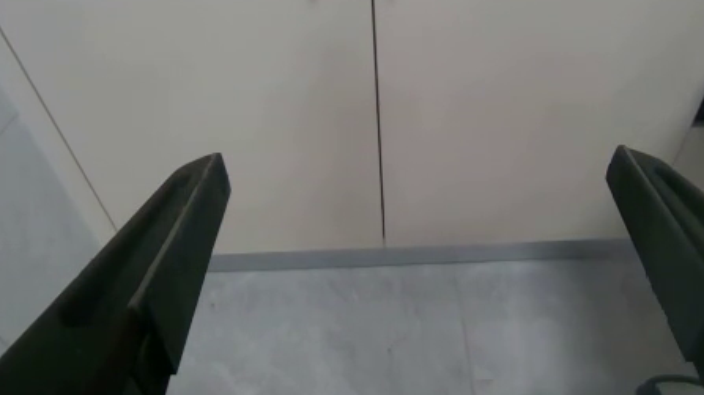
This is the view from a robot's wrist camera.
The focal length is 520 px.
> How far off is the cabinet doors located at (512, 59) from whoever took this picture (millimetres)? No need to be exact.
583
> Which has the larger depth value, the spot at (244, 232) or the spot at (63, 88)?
spot at (244, 232)
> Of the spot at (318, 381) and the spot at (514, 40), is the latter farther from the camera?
No
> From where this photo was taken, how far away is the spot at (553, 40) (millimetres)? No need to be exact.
566
